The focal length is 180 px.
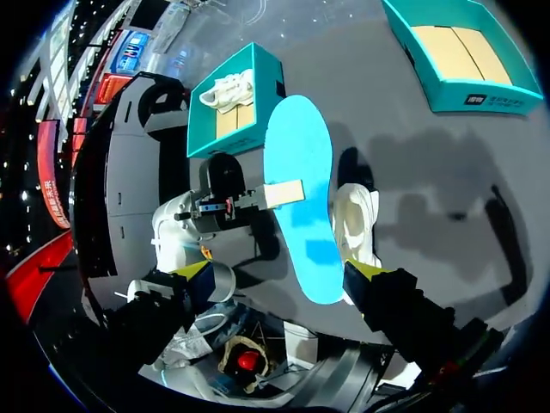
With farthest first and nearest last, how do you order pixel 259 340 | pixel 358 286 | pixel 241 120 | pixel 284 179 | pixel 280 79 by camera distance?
1. pixel 259 340
2. pixel 241 120
3. pixel 280 79
4. pixel 284 179
5. pixel 358 286

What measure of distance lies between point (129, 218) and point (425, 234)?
2684 mm

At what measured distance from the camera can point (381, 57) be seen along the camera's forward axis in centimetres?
31.4

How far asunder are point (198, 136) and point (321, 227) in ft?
2.13

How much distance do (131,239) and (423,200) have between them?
8.899 feet

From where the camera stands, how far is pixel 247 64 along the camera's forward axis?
0.49m

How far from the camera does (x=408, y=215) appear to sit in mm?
328

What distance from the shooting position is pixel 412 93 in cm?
29.0

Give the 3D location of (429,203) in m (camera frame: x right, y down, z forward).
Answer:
(0.326, 0.012, 0.296)

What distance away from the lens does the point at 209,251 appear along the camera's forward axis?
80.1cm

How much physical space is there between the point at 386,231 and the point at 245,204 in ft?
1.08

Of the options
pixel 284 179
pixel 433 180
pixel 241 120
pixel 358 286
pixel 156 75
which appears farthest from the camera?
pixel 156 75

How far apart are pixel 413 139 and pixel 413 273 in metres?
0.30

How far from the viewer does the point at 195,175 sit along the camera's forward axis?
854 mm

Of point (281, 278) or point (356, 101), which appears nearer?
point (356, 101)

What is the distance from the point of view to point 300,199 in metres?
0.19

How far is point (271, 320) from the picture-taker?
163.7 centimetres

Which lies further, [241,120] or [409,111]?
[241,120]

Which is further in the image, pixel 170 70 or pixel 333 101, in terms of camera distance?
pixel 170 70

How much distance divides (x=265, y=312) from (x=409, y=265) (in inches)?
21.11

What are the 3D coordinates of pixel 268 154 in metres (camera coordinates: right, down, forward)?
(-0.013, -0.054, 0.220)

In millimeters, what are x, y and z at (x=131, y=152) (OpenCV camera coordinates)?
(-1952, -597, 1764)

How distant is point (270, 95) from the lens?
441 mm
